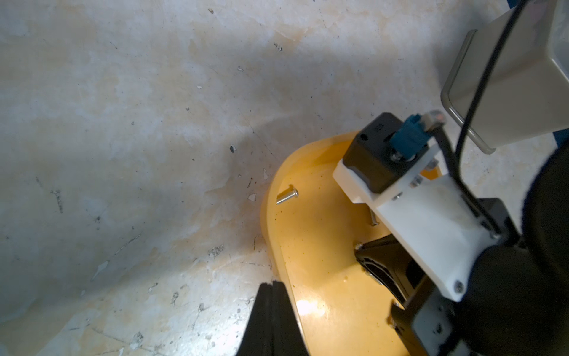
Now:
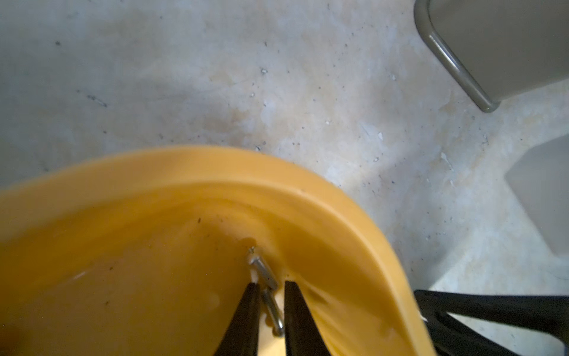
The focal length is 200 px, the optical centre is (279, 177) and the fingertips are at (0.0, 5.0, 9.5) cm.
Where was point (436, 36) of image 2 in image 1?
[453, 109]
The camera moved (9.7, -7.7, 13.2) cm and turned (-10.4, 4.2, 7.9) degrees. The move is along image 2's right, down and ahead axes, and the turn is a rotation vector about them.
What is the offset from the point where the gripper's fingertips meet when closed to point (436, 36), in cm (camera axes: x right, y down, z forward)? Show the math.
In image 1: (453, 109)
Lens distortion: small, but non-square pixels can throw off triangulation
Depth ≈ 15.4 cm
Right of the camera ≈ 12.2 cm
Down from the camera ≈ -10.2 cm
From the fingertips = (right, down, depth) - fingertips = (12.2, -10.2, 15.4) - (0.0, 5.0, 9.5) = (12.2, -15.2, 5.9) cm
Between the fingers? no
